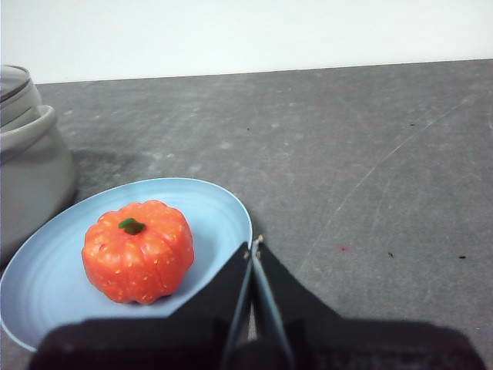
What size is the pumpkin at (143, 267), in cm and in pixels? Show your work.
True size ≈ 7.7 cm
Edges: (122, 207), (156, 300)
Size in the image = sqrt((156 - 122)^2 + (300 - 207)^2) = 99 px
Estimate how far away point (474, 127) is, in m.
0.43
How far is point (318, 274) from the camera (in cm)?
27.3
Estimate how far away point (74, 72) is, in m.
0.84
